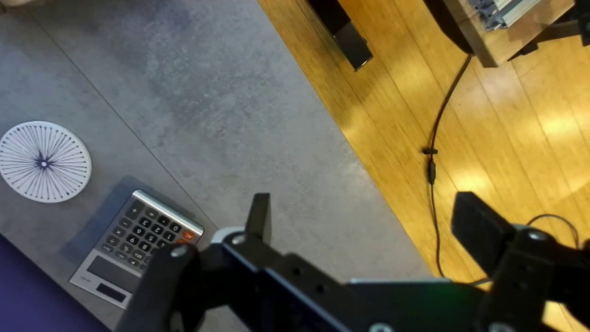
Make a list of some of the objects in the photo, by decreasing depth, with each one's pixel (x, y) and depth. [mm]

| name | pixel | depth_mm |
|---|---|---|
| purple object | [31, 300] | 444 |
| silver calculator | [112, 271] | 432 |
| white round coaster | [43, 162] | 424 |

